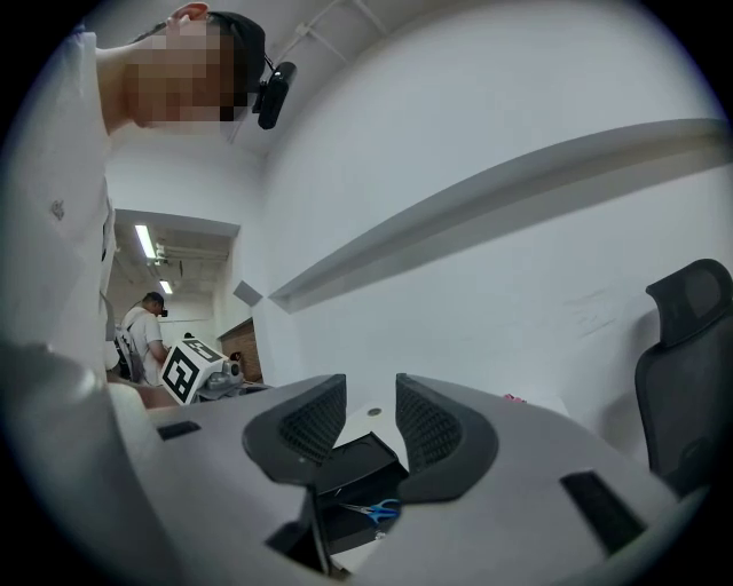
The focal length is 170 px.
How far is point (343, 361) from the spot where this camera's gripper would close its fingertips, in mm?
864

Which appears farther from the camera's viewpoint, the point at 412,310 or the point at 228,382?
the point at 412,310

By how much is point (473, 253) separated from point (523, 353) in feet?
1.185

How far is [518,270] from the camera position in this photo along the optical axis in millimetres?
434

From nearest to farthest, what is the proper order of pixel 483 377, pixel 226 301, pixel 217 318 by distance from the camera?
pixel 483 377
pixel 226 301
pixel 217 318

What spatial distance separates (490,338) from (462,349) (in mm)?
104

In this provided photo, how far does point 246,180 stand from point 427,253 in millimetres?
1756

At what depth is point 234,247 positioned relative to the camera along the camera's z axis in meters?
1.295

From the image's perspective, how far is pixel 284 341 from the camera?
3.762 feet

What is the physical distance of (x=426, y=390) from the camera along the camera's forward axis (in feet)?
0.257

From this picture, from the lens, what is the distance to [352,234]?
632 millimetres

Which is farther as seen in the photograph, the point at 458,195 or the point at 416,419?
the point at 458,195

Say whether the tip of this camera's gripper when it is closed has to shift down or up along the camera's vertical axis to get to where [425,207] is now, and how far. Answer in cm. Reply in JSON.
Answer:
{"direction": "up", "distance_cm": 31.9}

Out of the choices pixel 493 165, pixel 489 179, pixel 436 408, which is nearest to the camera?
pixel 436 408

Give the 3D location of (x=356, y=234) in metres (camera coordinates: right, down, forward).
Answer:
(-0.048, -0.211, 0.619)

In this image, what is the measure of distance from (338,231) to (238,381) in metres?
0.611

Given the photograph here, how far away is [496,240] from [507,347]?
1.121ft

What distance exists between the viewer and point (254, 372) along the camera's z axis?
2071mm

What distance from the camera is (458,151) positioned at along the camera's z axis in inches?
15.33

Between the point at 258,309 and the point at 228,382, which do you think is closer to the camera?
the point at 228,382

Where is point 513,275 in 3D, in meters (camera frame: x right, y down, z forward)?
(0.443, -0.049, 0.442)

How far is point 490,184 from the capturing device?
414 mm

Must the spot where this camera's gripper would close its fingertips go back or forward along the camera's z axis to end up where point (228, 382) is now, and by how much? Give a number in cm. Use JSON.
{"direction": "forward", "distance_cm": 8.5}

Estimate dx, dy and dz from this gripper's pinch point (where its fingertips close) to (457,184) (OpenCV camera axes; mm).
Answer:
(252, -351, 303)

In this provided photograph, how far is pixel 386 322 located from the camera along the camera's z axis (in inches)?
28.51

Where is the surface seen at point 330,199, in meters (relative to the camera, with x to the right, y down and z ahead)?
(-0.178, -0.415, 0.721)

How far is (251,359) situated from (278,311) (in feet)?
5.363
